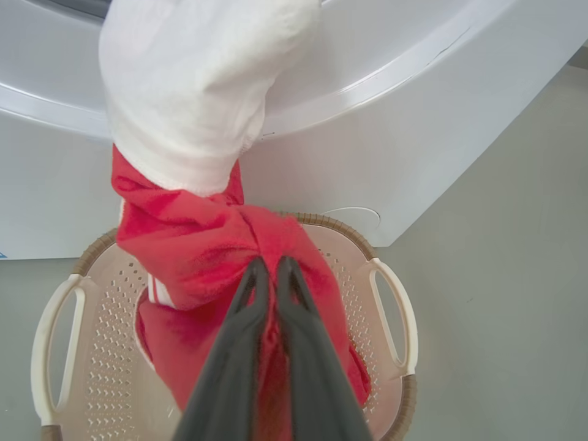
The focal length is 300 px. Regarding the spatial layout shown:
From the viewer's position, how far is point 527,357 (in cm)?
49.8

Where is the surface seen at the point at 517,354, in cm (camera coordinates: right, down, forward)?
(38.1, 22.7, 49.6)

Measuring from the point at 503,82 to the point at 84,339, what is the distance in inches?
14.49

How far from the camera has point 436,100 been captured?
0.23 metres

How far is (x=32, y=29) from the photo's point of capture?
0.17 m

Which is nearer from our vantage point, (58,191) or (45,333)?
(45,333)

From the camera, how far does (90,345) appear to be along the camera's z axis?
0.750ft

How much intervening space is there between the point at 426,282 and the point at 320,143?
374 mm

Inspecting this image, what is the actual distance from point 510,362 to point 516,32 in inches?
20.08

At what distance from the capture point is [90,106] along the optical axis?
21.8cm

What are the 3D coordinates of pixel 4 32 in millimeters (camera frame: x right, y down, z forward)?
(-180, -118, 173)

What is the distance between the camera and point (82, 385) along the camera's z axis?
0.698 feet

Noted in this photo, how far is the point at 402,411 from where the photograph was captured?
0.850 feet

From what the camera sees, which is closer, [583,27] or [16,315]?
[583,27]

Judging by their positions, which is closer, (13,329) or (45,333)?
(45,333)

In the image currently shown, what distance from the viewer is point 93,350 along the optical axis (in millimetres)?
230

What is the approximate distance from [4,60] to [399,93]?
274 millimetres

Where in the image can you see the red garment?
[196, 245]
